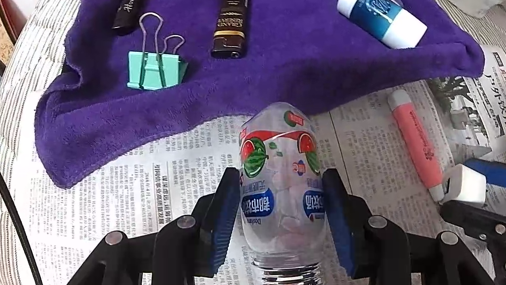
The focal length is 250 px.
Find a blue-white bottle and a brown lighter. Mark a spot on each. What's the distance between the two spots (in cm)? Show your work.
Blue-white bottle: pixel (381, 13), depth ≈ 17.6 cm
Brown lighter: pixel (231, 23), depth ≈ 17.9 cm
Offset in the image plane ≈ 11.9 cm
Depth offset = 17.9 − 17.6 = 0.3 cm
Total distance = √(offset in the image plane² + depth offset²) = √(11.9² + 0.3²) = 11.9 cm
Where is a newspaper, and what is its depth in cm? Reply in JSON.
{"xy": [123, 214], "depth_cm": 12.3}
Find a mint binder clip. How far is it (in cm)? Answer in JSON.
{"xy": [155, 69], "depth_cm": 14.9}
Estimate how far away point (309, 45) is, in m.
0.189
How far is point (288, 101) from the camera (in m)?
0.150
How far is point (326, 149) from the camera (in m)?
0.158
